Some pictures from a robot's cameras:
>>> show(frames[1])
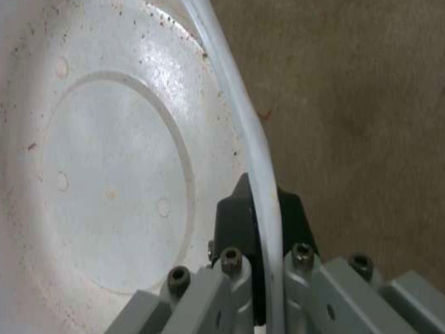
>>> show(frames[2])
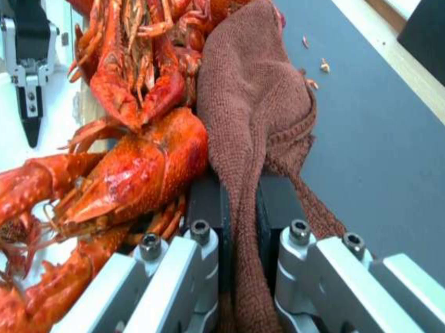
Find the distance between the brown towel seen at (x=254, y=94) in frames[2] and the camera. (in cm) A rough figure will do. 14
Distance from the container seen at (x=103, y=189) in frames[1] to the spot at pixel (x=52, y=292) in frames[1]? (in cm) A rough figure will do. 8
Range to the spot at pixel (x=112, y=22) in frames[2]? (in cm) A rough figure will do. 12
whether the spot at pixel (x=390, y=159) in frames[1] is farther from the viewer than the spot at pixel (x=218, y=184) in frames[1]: yep
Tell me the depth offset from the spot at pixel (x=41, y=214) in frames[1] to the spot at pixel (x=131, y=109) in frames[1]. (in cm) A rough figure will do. -3
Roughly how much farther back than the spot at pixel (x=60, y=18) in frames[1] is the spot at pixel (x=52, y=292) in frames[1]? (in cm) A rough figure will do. 3
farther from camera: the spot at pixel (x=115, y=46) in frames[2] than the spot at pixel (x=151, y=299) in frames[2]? yep
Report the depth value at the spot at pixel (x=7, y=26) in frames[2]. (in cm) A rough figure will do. 24
